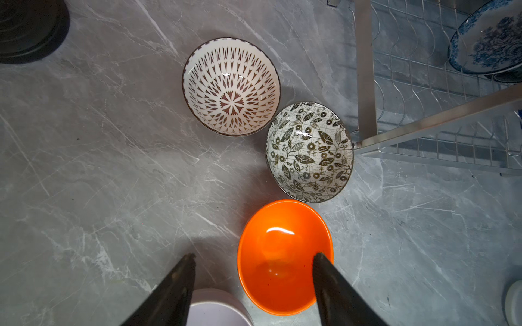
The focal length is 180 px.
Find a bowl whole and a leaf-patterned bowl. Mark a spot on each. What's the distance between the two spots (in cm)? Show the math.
Bowl whole: at (231, 85), depth ≈ 25.5 cm
Leaf-patterned bowl: at (308, 143), depth ≈ 26.9 cm
Gap in the image plane ≈ 13.5 cm
Depth gap = 26.9 - 25.5 = 1.4 cm
Straight-line distance = sqrt(gap in the image plane^2 + depth gap^2) = sqrt(13.5^2 + 1.4^2) = 13.6 cm
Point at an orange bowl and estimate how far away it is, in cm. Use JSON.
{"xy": [285, 234], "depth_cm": 23.6}
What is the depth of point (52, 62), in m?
0.227
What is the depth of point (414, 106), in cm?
34.1
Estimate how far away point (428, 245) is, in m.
0.307
